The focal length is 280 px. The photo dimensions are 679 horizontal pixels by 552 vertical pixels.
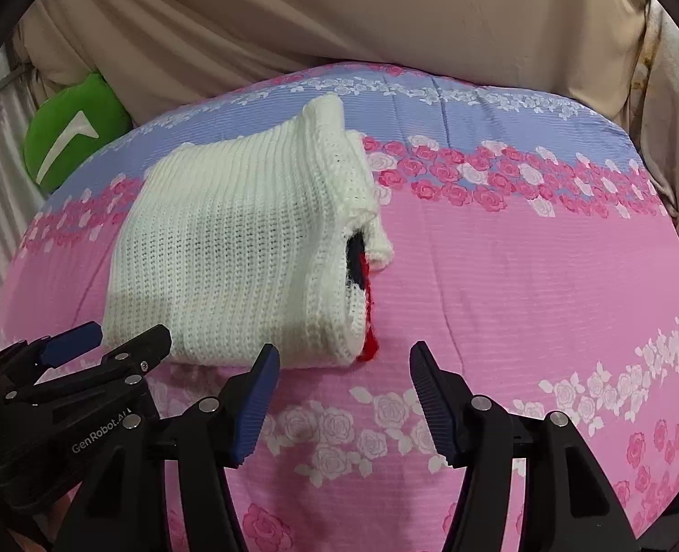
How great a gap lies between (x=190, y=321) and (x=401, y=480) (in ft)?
0.55

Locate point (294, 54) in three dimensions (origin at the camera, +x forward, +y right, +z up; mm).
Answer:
(424, -93, 441)

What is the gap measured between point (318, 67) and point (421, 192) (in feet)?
1.29

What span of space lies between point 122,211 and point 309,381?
335mm

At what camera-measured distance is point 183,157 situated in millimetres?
215

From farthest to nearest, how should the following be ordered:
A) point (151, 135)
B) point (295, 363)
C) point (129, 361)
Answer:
1. point (151, 135)
2. point (295, 363)
3. point (129, 361)

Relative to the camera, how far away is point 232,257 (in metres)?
0.17

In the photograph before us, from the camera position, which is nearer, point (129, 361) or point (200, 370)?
point (129, 361)

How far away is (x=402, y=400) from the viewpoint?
168mm

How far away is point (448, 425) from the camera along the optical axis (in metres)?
0.07

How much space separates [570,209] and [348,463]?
13.75 inches

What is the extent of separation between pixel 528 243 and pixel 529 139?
210mm

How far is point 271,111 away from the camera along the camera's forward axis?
354mm

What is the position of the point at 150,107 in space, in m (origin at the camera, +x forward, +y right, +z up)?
(0.451, -0.445, 0.396)

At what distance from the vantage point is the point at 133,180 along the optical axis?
1.058 ft

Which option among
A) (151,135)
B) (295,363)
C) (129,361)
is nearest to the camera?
(129,361)

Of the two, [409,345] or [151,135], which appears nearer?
[409,345]

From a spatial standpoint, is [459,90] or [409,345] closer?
[409,345]

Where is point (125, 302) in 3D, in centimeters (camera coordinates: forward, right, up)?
(16.1, -15.8, -1.9)

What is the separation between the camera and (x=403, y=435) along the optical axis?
156 millimetres

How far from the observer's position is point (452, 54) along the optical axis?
1.188 ft

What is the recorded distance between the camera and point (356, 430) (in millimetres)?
161

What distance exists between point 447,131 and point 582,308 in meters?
0.27
